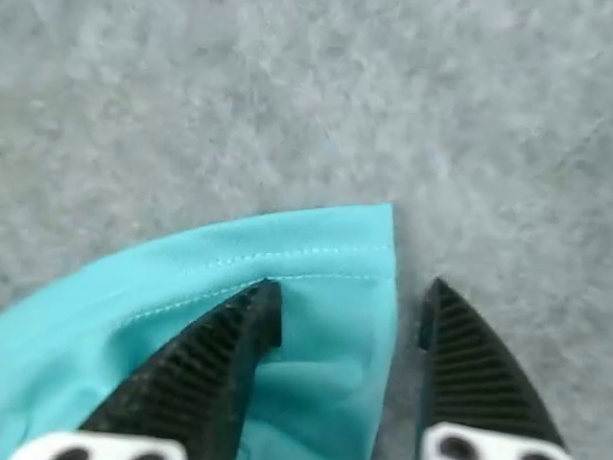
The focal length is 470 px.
(1) Work out how far the teal shirt at pixel (293,270) is from the camera's viewpoint. Measure in inches.
Solution: 4.6 inches.
(2) Report the depth value at the point at (540,98). Measure in inches.
Solution: 4.4 inches.
(3) If you stretched a string from the point at (74,13) straight to the teal shirt at pixel (293,270), how long would it be in inches?
Solution: 3.0 inches.
(4) how far is the point at (88,190) from the point at (325,432) in real life
Measure in inches.
Solution: 3.3 inches.
